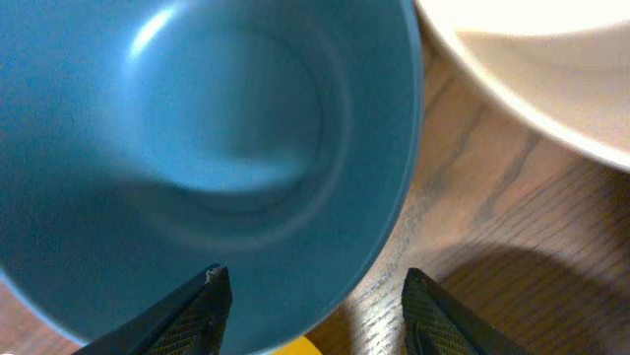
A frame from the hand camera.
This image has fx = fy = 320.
Operator: For this image, determine the depth of the surface at (x=67, y=27). I need it in mm.
Robot: About 131 mm.
Operator: What margin of depth does the surface at (x=21, y=229) have over the surface at (x=405, y=169)? I need it in mm.
Robot: Something like 44 mm.
Operator: How far is the surface at (x=409, y=19) from where the picture was taken? I need it in mm.
Robot: 76 mm or so.
Operator: camera to the surface at (x=42, y=124) distance pls
I need it in mm.
Robot: That's 136 mm.
